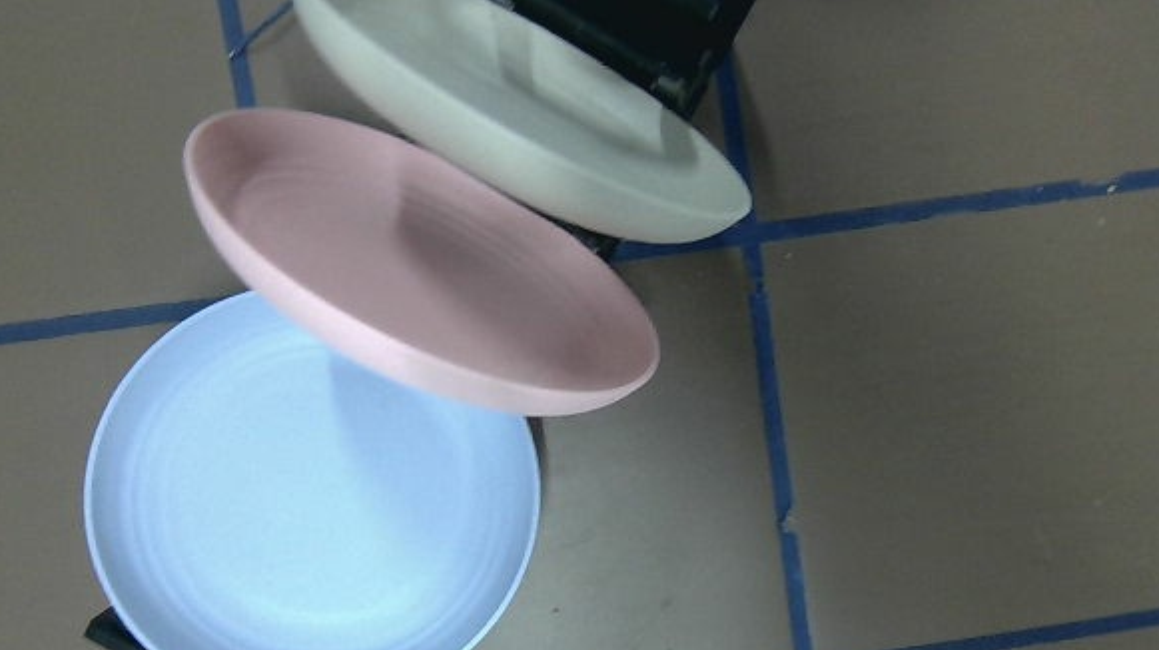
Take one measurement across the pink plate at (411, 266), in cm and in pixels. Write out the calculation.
Real size ≈ 18.3 cm
Opposite edges: (188, 140), (629, 392)
Size in the image = √((629 − 188)² + (392 − 140)²) = 508 px
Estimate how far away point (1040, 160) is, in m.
0.484
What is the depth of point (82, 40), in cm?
45.5
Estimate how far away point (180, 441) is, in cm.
43.6
